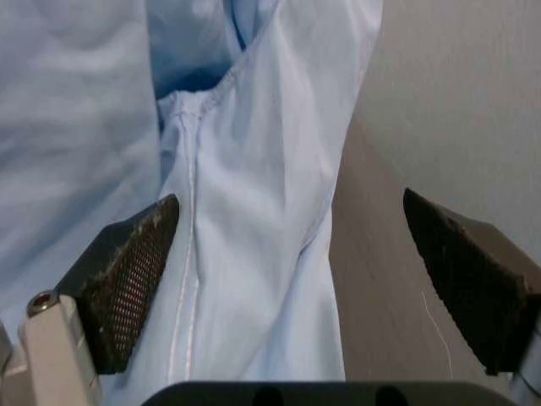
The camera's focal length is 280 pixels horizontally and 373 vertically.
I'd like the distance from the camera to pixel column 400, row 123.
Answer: 47.7 centimetres
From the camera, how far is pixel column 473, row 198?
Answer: 43.1 centimetres
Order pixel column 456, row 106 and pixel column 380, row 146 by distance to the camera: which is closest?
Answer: pixel column 456, row 106
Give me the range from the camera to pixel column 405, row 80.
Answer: 46.4 centimetres
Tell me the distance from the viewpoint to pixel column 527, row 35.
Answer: 37.5 centimetres
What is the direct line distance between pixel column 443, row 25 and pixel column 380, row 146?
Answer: 16.5 centimetres
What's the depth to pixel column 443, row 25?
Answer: 42.5 centimetres
